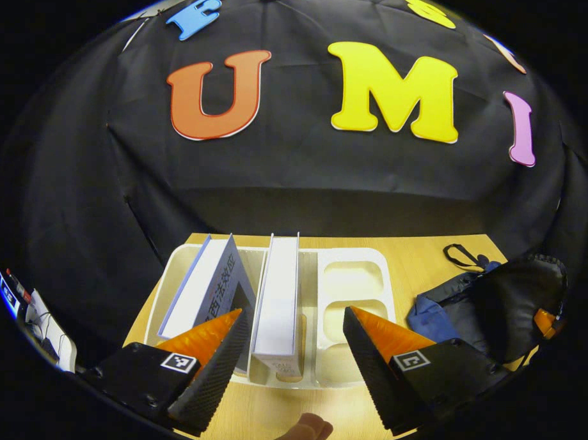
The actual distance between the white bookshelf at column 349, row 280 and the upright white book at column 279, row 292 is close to 0.143 m.
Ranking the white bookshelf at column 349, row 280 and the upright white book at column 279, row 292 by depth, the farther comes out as the white bookshelf.
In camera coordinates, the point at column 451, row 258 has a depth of 0.476 m.
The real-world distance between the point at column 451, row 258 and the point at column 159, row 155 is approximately 0.957 m.
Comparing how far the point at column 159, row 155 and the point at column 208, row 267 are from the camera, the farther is the point at column 159, row 155.
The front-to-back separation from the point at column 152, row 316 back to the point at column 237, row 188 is 0.321 m.
